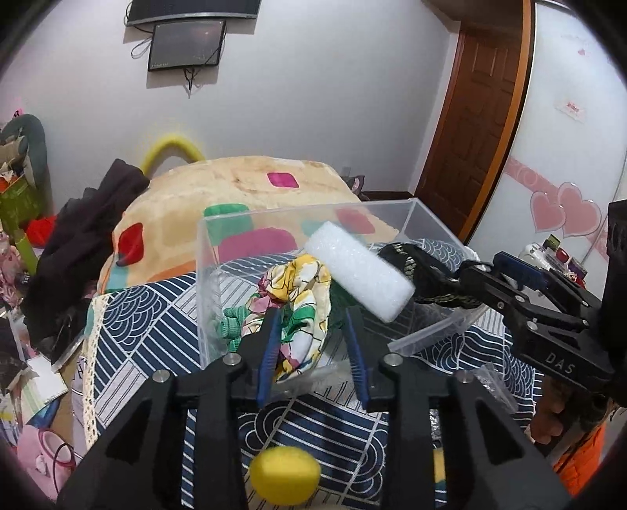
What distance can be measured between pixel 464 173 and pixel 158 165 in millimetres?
2267

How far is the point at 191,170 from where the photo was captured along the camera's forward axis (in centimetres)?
61.5

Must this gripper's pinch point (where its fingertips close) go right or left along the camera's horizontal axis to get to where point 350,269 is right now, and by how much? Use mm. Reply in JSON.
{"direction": "right", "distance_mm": 23}

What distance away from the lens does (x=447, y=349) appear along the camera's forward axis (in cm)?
21.5

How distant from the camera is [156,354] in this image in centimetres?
17.1

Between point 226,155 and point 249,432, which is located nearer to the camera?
point 249,432

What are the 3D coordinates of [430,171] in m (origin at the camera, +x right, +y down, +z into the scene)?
(1.102, -0.779, 2.010)

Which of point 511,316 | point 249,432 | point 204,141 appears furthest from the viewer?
point 204,141

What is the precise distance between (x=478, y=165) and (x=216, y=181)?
193.0cm

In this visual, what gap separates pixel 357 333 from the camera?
0.317ft

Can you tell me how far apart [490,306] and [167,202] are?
571mm

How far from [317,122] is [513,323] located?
1648 mm

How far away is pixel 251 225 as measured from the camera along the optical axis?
0.230 m

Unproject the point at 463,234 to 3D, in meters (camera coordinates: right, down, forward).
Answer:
(0.875, -0.110, 1.223)

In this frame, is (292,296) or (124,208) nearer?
(292,296)

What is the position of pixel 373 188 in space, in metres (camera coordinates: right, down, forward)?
(0.534, -0.585, 2.092)

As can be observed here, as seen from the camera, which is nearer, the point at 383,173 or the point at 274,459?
the point at 274,459

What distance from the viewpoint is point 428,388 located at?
0.066 m

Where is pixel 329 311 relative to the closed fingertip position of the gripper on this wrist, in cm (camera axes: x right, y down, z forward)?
(0.9, -0.1, 0.6)

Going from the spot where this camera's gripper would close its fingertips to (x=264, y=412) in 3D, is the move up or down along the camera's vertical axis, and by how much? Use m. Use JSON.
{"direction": "down", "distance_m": 0.091}

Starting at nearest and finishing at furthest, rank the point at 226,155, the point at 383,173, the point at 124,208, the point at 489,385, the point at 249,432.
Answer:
1. the point at 249,432
2. the point at 489,385
3. the point at 124,208
4. the point at 226,155
5. the point at 383,173

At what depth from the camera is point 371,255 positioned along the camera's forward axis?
0.151 meters

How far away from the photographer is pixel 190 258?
426mm

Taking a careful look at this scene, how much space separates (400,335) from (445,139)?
2.187 m

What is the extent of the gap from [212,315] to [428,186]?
2341mm

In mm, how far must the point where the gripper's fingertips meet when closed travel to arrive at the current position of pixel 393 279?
53

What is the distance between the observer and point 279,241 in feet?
0.841
